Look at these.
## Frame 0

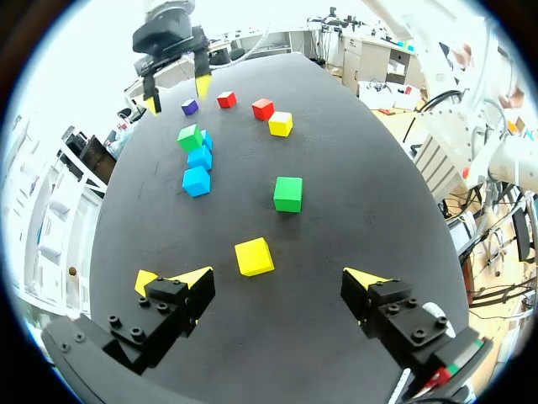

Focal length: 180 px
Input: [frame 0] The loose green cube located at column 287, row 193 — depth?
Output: About 0.193 meters
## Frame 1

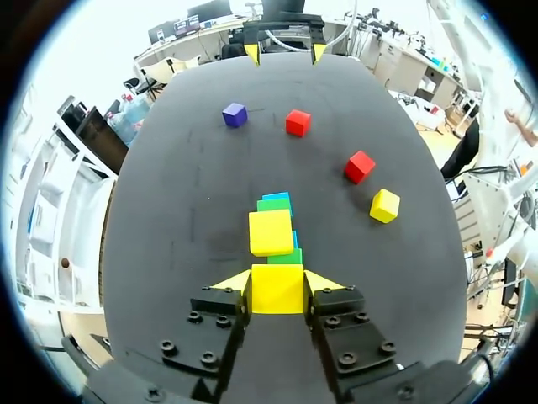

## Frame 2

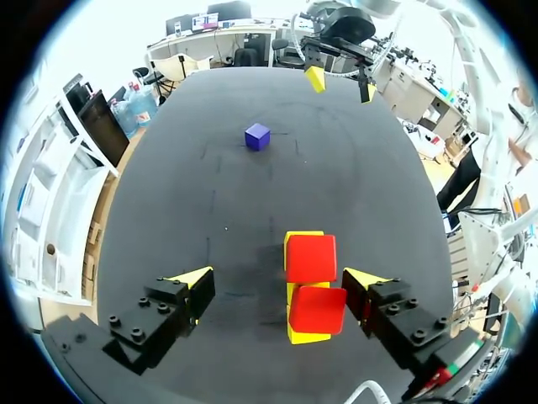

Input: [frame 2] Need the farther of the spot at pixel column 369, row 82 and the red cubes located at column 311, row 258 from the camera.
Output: The spot at pixel column 369, row 82
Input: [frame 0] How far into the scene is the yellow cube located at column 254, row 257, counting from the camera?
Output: About 0.165 meters
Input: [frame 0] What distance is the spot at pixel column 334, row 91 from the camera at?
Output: About 0.348 meters
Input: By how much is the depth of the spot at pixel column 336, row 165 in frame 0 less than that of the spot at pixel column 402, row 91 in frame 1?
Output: 1.029 meters
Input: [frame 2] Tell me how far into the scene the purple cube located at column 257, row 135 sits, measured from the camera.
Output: About 0.265 meters
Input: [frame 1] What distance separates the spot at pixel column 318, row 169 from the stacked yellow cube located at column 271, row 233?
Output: About 0.158 meters
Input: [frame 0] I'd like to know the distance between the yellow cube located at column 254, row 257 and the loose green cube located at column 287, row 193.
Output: About 0.076 meters
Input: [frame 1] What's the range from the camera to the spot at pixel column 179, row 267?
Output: About 0.201 meters
